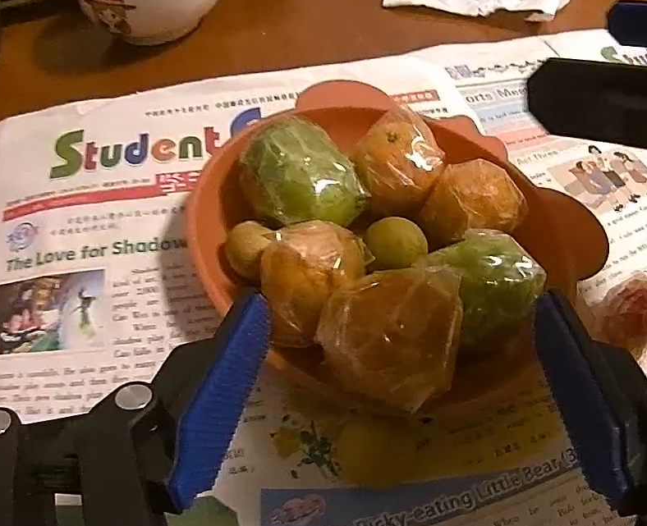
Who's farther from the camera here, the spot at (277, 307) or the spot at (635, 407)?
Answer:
the spot at (277, 307)
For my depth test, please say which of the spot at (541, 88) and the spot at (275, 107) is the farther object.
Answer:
the spot at (275, 107)
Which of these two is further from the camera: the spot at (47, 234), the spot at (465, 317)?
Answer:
the spot at (47, 234)
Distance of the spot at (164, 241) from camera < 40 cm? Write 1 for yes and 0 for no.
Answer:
1
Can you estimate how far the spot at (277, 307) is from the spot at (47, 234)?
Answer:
around 12.5 cm
